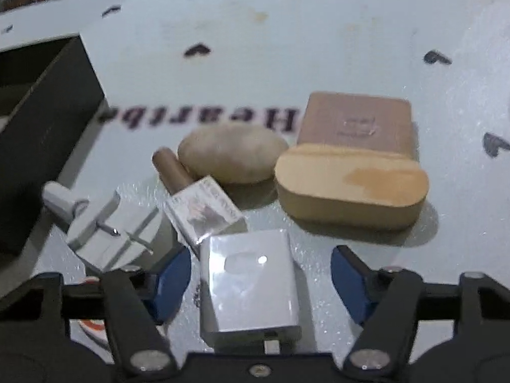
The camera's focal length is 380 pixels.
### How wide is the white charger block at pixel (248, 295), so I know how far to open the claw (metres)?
Something like 0.042 m.

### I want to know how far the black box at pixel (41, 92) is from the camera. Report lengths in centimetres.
Estimated at 23.5 cm.

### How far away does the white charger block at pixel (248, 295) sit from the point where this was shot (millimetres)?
157 mm from the camera.

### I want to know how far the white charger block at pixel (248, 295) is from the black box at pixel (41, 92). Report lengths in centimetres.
Around 20.4 cm, point to point.

